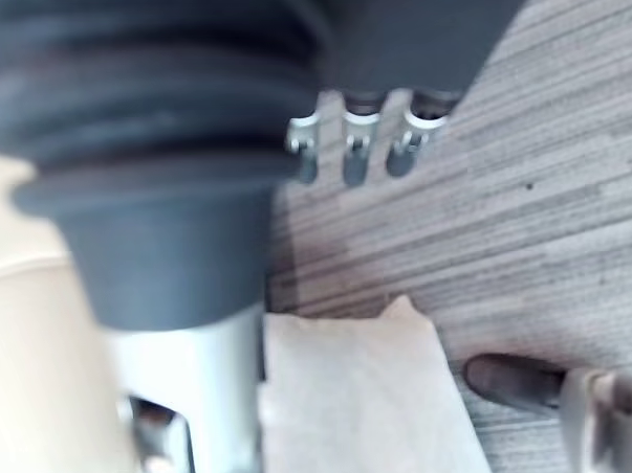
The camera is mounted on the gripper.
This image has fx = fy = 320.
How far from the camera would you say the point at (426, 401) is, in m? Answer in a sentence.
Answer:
The depth is 0.354 m.
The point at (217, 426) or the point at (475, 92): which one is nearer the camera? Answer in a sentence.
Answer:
It's the point at (217, 426).
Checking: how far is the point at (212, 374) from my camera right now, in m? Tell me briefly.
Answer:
About 0.073 m.
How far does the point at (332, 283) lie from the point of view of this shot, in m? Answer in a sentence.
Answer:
The point at (332, 283) sits about 0.564 m away.
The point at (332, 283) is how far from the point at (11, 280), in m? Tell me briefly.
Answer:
Just about 0.424 m.
